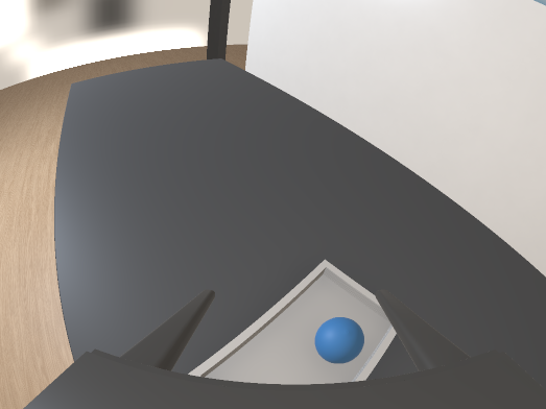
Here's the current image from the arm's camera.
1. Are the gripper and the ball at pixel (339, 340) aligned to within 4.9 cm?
No
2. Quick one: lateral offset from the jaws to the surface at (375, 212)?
11.7 cm right
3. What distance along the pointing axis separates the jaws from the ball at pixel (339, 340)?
5.5 cm
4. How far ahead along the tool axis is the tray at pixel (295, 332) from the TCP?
9.3 cm
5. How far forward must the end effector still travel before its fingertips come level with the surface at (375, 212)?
25.7 cm
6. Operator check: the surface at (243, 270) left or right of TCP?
Left
